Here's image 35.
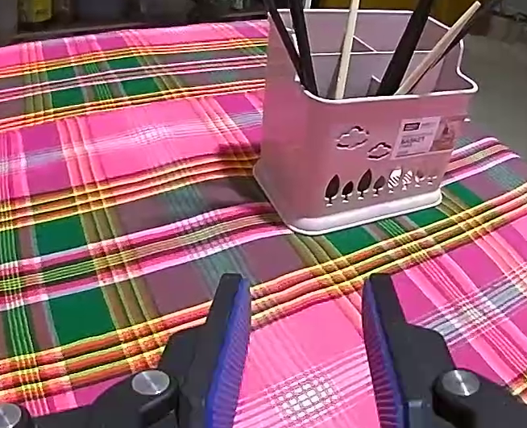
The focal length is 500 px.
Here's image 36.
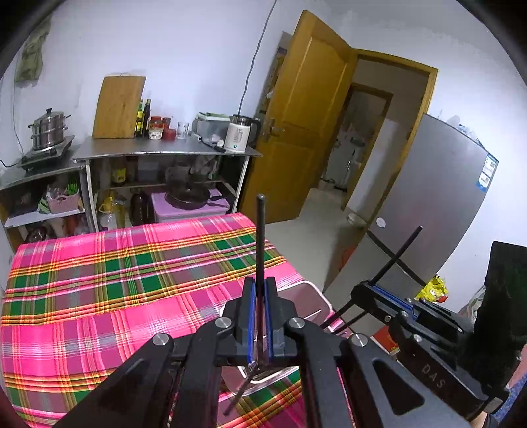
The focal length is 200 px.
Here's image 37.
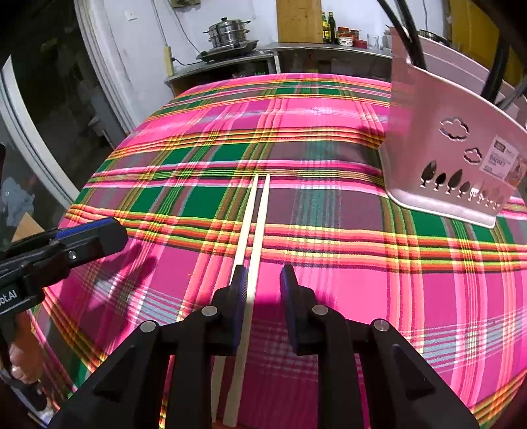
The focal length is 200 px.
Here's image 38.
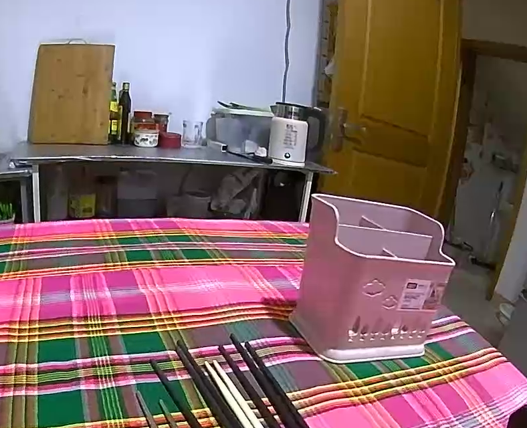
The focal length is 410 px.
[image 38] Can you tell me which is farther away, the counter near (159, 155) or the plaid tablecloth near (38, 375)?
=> The counter
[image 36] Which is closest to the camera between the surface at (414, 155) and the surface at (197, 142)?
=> The surface at (414, 155)
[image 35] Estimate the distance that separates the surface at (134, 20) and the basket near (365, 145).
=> 57 inches
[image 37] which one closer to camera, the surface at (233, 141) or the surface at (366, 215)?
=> The surface at (366, 215)
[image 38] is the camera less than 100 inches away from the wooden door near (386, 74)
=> Yes
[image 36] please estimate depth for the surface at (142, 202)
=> 53 inches
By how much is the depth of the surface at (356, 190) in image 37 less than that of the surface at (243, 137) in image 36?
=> 40 inches
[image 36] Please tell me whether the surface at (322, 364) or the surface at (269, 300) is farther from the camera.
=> The surface at (269, 300)
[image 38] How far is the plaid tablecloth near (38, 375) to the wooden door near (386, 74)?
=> 74 inches
